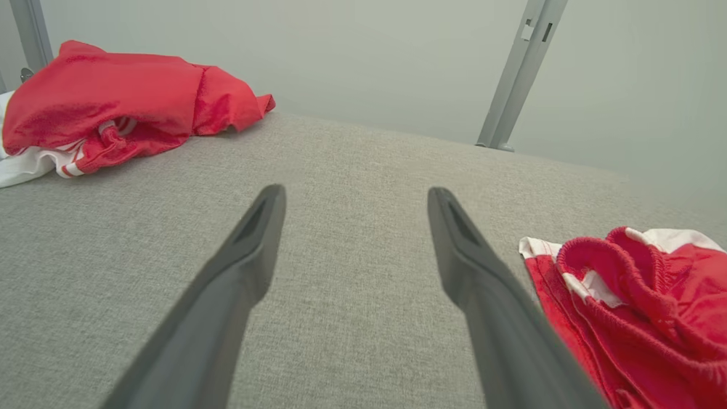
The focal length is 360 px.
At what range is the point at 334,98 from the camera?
749 mm

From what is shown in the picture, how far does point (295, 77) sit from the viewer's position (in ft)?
2.381

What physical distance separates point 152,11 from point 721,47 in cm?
111.7

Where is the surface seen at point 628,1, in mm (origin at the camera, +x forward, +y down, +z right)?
(628, -371, 485)

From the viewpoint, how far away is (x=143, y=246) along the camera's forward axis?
0.237 metres

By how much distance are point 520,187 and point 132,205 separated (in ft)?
1.195

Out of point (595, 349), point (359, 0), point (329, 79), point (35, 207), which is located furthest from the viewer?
point (329, 79)

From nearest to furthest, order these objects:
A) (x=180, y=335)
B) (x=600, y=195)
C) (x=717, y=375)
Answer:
1. (x=180, y=335)
2. (x=717, y=375)
3. (x=600, y=195)

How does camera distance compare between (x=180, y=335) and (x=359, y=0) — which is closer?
(x=180, y=335)

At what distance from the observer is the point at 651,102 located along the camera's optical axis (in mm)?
732

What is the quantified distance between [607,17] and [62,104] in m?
0.840

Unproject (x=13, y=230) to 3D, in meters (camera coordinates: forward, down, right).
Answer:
(0.230, 0.019, -0.246)

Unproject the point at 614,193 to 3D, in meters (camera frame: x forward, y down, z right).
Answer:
(0.411, -0.013, 0.284)

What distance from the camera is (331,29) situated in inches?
26.33

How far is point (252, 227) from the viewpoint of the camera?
8.7 cm

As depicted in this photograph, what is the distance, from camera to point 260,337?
20.3 cm

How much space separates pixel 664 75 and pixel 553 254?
2.223 ft

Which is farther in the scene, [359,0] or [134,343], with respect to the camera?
[359,0]

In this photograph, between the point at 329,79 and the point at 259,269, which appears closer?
the point at 259,269

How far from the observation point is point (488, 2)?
0.632 metres

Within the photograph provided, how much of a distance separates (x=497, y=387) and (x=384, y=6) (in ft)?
2.318

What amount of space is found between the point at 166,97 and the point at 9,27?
25.93 inches

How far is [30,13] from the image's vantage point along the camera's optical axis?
0.642 metres
